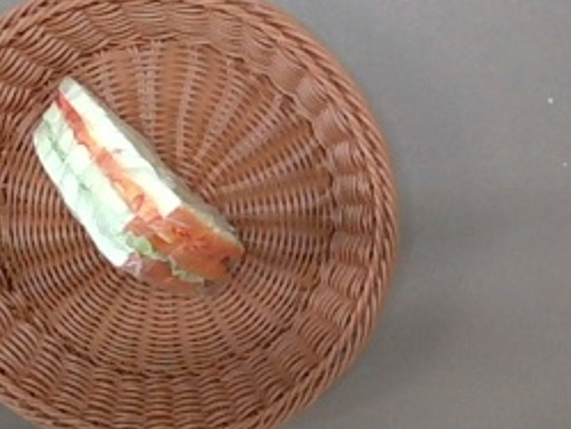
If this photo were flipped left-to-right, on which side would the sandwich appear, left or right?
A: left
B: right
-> B
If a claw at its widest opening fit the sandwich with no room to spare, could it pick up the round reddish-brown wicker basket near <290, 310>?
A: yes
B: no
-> B
